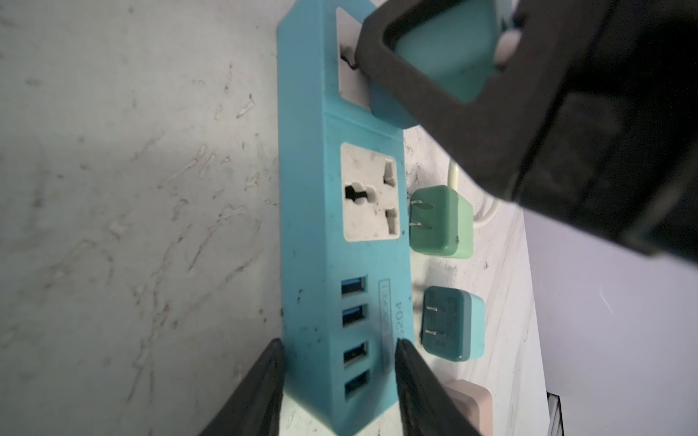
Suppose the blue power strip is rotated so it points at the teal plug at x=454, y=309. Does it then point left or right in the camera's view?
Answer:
Right
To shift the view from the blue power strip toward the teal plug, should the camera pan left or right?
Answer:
Right
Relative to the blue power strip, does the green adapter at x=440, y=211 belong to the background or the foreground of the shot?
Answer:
The background
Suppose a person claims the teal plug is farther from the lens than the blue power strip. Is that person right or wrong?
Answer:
Right
